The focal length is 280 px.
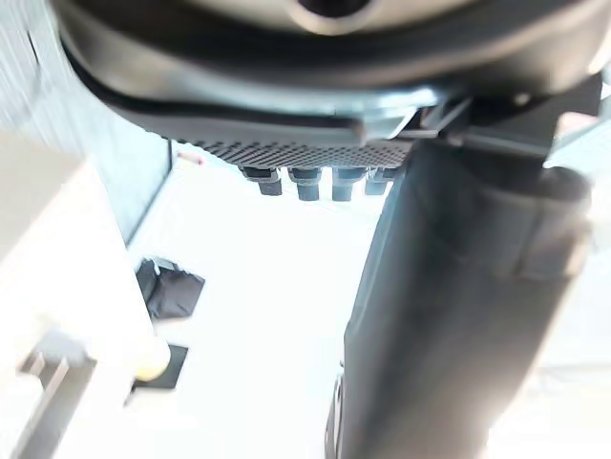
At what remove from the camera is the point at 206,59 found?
41 millimetres

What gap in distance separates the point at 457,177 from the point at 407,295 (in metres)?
0.03

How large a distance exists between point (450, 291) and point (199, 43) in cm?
5.9

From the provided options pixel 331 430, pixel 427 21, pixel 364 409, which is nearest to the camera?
pixel 427 21

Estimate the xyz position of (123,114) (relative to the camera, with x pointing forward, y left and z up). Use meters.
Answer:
(0.052, 0.036, 0.024)

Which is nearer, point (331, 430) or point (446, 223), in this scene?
point (446, 223)

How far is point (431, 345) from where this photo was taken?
0.201ft

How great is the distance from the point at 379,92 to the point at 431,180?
0.066 ft

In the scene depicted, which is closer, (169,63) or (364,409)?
(169,63)

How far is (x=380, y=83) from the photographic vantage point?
0.141ft

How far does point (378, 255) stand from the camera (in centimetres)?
6.8

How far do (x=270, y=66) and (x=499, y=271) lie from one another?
0.05 metres

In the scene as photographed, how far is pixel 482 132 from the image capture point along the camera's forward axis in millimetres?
47

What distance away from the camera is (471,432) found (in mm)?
63

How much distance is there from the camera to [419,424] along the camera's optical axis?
0.07 meters

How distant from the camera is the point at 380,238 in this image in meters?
0.07

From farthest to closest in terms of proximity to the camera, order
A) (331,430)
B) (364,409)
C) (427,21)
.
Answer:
(331,430) → (364,409) → (427,21)

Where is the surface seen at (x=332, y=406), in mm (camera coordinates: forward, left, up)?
(103, -5, -59)

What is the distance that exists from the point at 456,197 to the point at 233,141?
0.05 metres

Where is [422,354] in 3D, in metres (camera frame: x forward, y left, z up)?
(0.062, -0.023, -0.024)

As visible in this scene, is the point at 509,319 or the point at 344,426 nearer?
the point at 509,319

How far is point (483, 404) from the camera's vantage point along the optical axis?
2.41 inches
